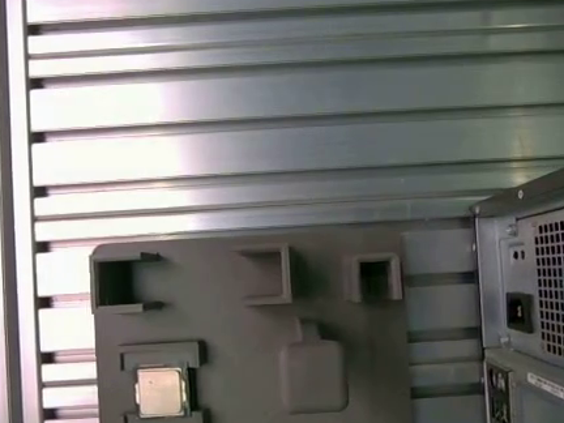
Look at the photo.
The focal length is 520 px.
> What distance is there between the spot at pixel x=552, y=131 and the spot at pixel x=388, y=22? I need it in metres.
around 0.144 m
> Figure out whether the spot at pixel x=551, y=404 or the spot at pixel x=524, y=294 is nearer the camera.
the spot at pixel x=551, y=404
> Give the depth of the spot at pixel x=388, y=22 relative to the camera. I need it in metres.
around 0.389 m
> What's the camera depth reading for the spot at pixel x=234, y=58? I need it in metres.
around 0.390 m
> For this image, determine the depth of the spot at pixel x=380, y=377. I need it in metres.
around 0.352 m
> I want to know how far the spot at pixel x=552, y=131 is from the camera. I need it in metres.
around 0.374 m
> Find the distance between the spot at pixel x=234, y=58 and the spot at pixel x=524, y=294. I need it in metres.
around 0.259 m
